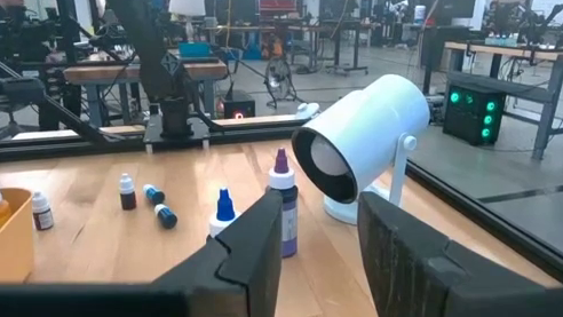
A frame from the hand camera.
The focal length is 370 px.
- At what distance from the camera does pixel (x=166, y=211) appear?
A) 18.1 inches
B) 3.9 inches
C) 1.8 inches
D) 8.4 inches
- A
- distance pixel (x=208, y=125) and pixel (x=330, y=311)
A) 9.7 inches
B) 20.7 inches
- B
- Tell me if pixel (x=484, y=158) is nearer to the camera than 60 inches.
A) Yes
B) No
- B
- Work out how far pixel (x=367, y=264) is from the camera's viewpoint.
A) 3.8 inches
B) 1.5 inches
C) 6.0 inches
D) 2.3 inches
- A
